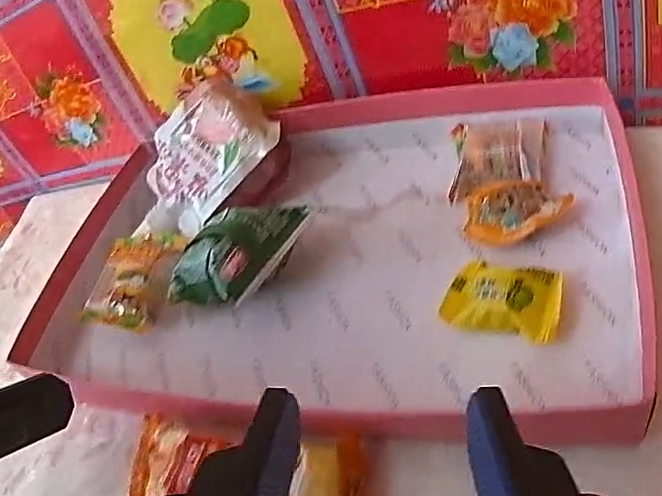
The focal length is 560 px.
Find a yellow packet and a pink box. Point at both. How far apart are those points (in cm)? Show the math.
Yellow packet: pixel (489, 298), depth ≈ 20.2 cm
Pink box: pixel (347, 327), depth ≈ 23.0 cm
Offset in the image plane ≈ 5.5 cm
Depth offset = 23.0 - 20.2 = 2.8 cm
Straight-line distance = √(offset in the image plane² + depth offset²) = √(5.5² + 2.8²) = 6.2 cm
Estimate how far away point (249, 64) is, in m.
0.295
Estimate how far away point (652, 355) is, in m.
0.150
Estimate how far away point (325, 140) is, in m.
0.309
